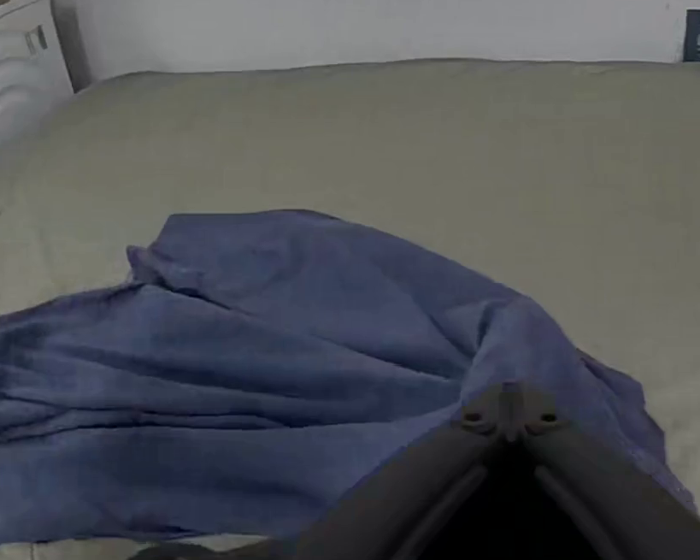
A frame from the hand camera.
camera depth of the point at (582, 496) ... 6.9 centimetres.
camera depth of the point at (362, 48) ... 109.9 centimetres.
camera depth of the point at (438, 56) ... 105.3 centimetres.
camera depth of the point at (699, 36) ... 77.6 centimetres.
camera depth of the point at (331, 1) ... 105.0 centimetres.
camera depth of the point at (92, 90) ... 128.1 centimetres.
